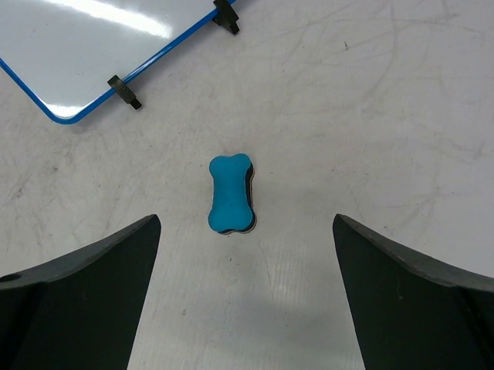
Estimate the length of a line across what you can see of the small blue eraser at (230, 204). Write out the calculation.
Real size: about 7.0 cm
Endpoints: (229, 156), (232, 231)
Size in pixels = sqrt((232 - 229)^2 + (231 - 156)^2) = 75 px
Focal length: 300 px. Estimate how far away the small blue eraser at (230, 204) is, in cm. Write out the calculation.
Distance from the camera = focal length * real size / size in pixels = 300 * 7.0 / 75 = 28.0 cm
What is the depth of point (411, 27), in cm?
32.2
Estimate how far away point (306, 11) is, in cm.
35.7
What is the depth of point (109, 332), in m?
0.098
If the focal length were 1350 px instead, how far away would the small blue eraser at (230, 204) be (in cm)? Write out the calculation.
Distance from the camera = focal length * real size / size in pixels = 1350 * 7.0 / 75 = 126.0 cm
